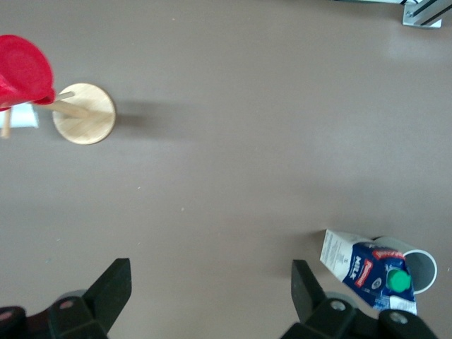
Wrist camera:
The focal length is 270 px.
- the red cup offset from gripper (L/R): 0.21 m left
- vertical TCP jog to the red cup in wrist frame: 0.16 m up
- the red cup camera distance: 0.29 m
